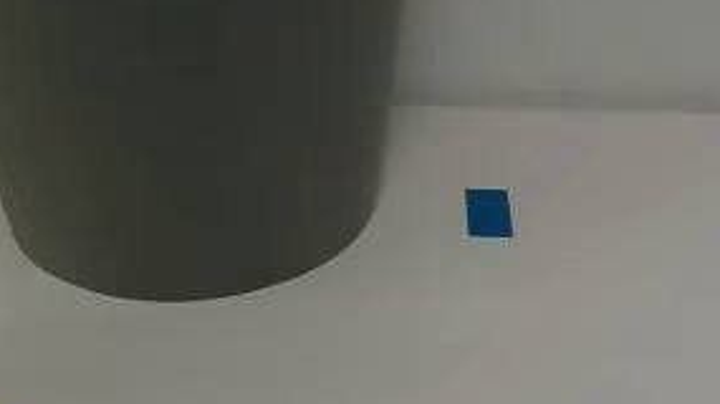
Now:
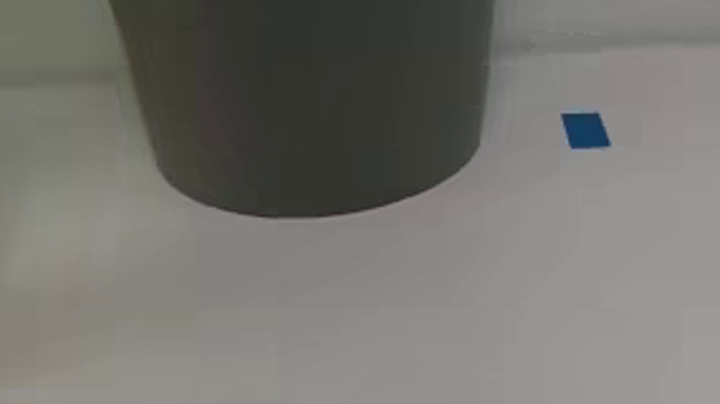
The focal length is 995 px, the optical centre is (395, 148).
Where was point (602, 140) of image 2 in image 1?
[506, 223]
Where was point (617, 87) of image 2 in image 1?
[533, 158]
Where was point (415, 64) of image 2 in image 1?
[291, 143]
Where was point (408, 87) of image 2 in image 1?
[281, 167]
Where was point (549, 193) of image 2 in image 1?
[433, 292]
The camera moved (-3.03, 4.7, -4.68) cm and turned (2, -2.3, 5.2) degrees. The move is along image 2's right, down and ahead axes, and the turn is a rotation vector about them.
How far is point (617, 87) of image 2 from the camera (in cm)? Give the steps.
Same point in image 1: (533, 158)
Lens distortion: small
With the camera's turn undone = (533, 158) rotated by (-2, 2.3, -5.2) degrees = (576, 178)
Shift in y = 178 - 87 = 91 px
Pixels from centre = 178 - 148 = 30 px
Depth = (focal length * move down - pixels from centre * move ahead) / shift = (995 * 4.7 - 30 * (-4.68)) / 91 = (4676.5 - (-140.4)) / 91 = 4816.9 / 91 = 52.9 cm
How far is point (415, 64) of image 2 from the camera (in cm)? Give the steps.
Same point in image 1: (291, 143)
Lens distortion: small
With the camera's turn undone = (291, 143) rotated by (-2, 2.3, -5.2) degrees = (333, 185)
Shift in y = 185 - 64 = 121 px
Pixels from centre = 185 - 148 = 37 px
Depth = (focal length * move down - pixels from centre * move ahead) / shift = (995 * 4.7 - 37 * (-4.68)) / 121 = (4676.5 - (-173.16)) / 121 = 4849.66 / 121 = 40.1 cm
